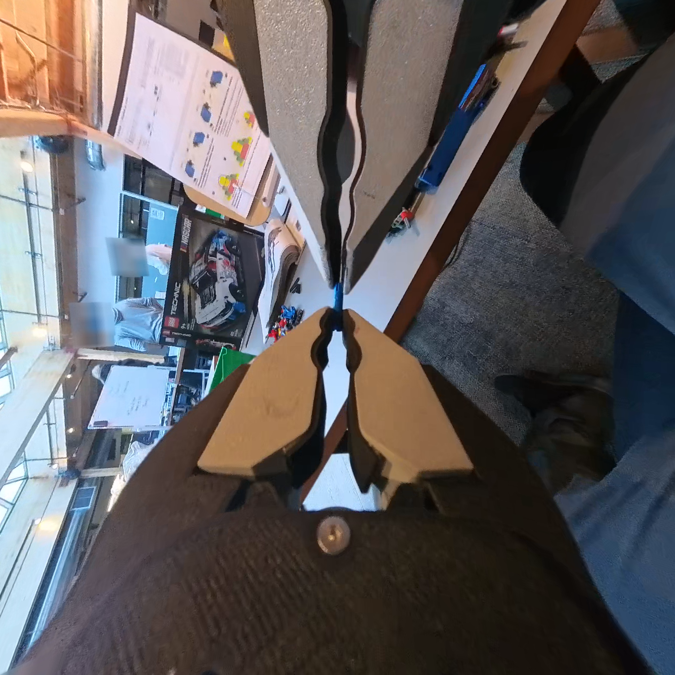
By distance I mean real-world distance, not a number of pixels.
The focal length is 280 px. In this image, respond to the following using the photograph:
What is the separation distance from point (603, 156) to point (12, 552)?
8.263 m

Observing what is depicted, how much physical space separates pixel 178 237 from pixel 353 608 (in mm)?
909

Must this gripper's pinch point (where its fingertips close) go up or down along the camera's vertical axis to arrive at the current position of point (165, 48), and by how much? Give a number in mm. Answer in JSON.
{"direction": "up", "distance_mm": 662}

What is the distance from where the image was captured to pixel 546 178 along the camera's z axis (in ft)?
1.105

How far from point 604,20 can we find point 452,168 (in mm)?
1057

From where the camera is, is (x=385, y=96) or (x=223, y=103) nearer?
(x=385, y=96)

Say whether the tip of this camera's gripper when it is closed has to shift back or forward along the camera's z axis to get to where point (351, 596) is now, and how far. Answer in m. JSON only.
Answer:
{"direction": "back", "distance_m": 0.109}

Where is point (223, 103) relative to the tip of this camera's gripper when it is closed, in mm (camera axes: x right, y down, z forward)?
(-268, -535, 514)

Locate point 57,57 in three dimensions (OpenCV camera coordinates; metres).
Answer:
(-4.512, -4.512, 4.569)

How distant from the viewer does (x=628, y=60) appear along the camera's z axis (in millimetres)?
723

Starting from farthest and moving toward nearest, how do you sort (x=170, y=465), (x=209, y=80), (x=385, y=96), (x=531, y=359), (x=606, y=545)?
(x=531, y=359)
(x=209, y=80)
(x=606, y=545)
(x=385, y=96)
(x=170, y=465)

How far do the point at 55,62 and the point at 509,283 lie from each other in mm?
7601

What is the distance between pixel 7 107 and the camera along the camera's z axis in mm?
3618

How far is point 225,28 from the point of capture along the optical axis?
92 mm

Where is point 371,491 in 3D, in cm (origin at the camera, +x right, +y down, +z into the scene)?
(16.1, 72.3, 133.1)

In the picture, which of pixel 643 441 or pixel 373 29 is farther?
pixel 643 441

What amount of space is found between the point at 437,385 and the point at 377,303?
0.292 metres

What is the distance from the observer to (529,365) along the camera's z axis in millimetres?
828

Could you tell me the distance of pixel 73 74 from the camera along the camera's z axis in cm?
486.3

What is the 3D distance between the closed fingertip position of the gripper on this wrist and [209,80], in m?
0.823

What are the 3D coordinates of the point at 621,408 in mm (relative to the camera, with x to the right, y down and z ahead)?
(316, 79, 316)

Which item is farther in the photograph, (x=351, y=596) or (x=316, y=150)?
(x=316, y=150)

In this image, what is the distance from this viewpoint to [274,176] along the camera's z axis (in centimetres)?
69.7

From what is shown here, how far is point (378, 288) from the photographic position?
0.378 m

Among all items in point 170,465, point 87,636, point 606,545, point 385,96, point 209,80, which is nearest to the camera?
point 87,636

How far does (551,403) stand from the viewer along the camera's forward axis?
2.342 feet

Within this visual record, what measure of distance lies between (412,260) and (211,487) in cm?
31.5
